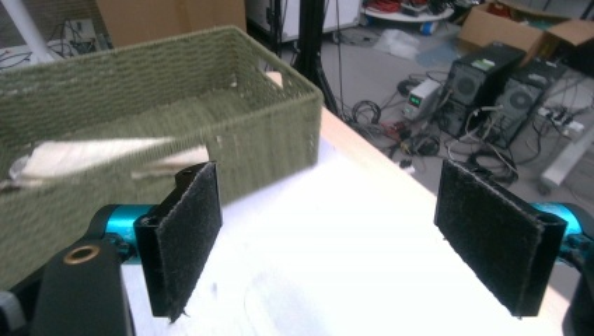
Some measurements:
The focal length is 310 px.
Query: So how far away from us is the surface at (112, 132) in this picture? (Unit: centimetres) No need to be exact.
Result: 49 cm.
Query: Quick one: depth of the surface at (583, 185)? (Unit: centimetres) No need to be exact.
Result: 135 cm.
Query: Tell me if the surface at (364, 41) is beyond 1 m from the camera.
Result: Yep.
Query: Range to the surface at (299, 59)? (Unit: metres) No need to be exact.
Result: 1.44 m.
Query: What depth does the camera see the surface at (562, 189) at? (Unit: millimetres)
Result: 1343 mm.
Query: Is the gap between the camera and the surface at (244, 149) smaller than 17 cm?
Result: Nope.
